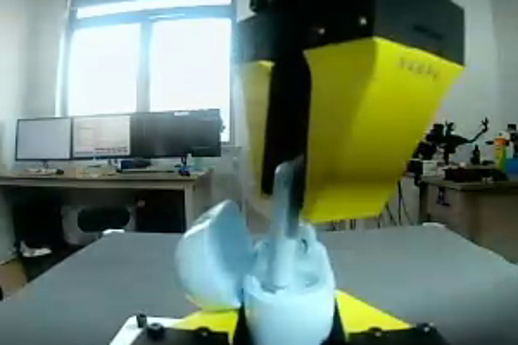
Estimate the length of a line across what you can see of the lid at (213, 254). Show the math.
Real size: about 2.0 cm
Edges: (177, 244), (249, 264)
Apparent size = sqrt((249 - 177)^2 + (264 - 244)^2) = 75 px
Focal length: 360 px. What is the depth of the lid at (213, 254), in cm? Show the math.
Distance from the camera = focal length * real size / apparent size = 360 * 2.0 / 75 = 9.6 cm
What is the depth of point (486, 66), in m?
2.758
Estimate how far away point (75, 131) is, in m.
2.327
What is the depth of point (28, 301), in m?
0.322
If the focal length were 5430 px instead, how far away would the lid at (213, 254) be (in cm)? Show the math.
Distance from the camera = focal length * real size / apparent size = 5430 * 2.0 / 75 = 144.8 cm
